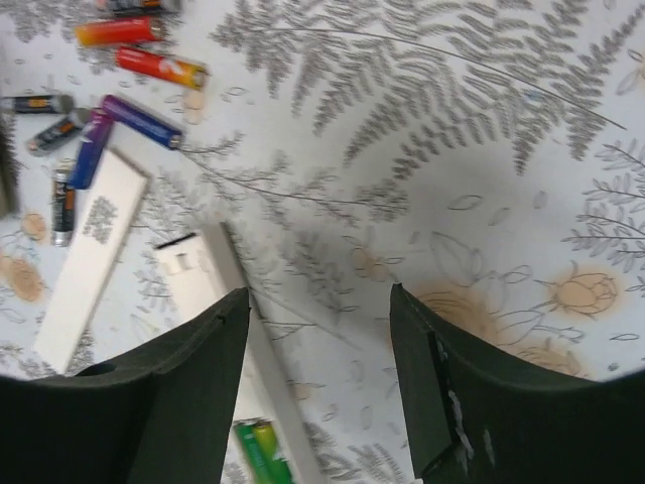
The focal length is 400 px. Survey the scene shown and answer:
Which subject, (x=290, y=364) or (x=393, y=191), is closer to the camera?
(x=393, y=191)

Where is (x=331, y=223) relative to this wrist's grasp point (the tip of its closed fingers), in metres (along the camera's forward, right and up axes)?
(0.025, 0.005, 0.029)

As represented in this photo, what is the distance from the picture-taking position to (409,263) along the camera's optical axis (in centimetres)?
16.6

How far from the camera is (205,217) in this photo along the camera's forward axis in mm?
194

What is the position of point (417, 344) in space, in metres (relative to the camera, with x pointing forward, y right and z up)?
(0.107, 0.026, -0.026)

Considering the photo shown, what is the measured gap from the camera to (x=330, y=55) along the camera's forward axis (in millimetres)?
158

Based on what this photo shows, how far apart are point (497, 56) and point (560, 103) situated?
0.027m

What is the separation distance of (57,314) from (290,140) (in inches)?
7.25

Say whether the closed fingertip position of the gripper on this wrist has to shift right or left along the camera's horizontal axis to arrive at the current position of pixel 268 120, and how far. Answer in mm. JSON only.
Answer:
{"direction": "left", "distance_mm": 22}

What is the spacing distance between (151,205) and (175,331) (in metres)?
0.121

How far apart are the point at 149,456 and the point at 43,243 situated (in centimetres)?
22.1

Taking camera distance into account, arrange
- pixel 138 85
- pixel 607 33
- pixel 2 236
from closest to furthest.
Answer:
pixel 607 33
pixel 138 85
pixel 2 236

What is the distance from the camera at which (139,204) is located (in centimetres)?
20.4

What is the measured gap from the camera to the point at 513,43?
137mm

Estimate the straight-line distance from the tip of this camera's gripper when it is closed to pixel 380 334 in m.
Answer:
0.044

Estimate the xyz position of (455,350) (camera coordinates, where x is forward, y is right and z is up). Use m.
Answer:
(0.087, 0.029, -0.023)

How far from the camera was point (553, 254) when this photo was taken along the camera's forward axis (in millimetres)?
148

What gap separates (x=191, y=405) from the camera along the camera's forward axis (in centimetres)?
8.5

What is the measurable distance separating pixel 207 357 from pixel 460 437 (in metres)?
0.059

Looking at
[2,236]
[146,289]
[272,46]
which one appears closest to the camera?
[272,46]

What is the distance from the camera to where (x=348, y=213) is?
6.70 inches

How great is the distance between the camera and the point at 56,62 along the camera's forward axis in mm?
202

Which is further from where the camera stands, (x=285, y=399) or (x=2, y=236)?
(x=2, y=236)

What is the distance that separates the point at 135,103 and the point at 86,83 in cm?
3.2

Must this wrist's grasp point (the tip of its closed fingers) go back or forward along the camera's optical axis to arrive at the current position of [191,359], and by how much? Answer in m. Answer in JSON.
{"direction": "back", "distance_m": 0.064}

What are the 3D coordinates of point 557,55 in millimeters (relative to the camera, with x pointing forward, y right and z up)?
(134, 81, 65)
